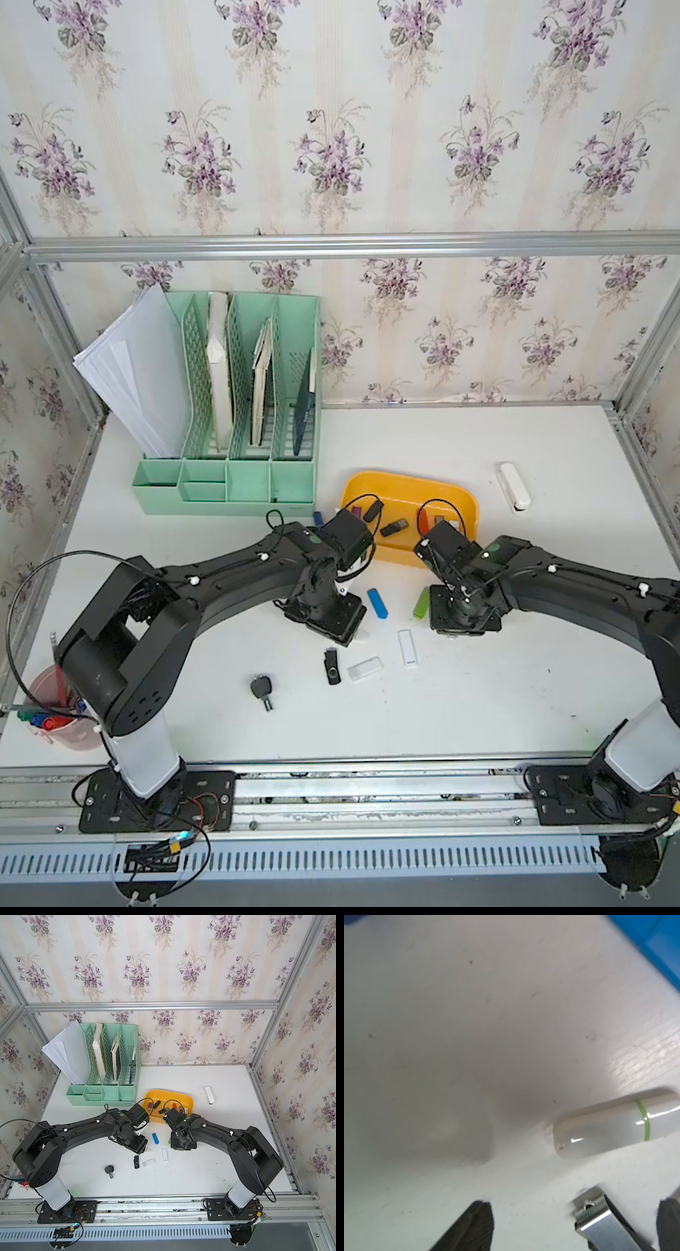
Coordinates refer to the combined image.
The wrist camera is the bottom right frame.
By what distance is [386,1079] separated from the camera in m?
0.112

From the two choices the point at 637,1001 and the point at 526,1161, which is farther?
the point at 526,1161

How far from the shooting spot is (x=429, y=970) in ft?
0.310

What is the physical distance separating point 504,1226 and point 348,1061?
0.308 ft

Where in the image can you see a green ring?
(620, 1131)

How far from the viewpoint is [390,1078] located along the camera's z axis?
111 millimetres

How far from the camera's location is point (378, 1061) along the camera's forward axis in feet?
0.358

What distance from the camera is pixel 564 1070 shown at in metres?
0.102

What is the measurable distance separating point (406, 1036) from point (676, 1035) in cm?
10.1

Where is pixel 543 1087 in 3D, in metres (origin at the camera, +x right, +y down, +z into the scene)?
(0.013, 0.002, 0.106)

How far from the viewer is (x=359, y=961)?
3.79 inches

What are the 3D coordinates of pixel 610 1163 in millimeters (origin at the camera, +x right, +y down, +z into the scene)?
(46, 36, 117)

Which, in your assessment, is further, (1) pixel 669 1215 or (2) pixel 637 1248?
(2) pixel 637 1248

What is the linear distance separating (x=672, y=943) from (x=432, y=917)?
0.253 ft

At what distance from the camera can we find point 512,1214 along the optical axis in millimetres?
132

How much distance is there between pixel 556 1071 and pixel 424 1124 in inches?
2.22

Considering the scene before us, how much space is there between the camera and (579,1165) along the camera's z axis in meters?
0.119

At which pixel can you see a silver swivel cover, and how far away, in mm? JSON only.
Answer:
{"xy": [617, 1241], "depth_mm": 122}

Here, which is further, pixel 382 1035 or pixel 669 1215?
pixel 382 1035
